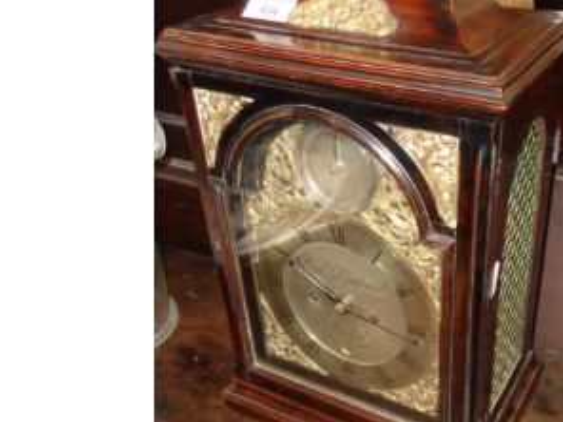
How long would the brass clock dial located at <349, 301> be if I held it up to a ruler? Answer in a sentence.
It's 7in long.

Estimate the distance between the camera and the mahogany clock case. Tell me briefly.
Depth: 26in.

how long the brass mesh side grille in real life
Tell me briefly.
Roughly 10in at its longest.

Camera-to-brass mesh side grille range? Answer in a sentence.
The brass mesh side grille sits about 30in away.

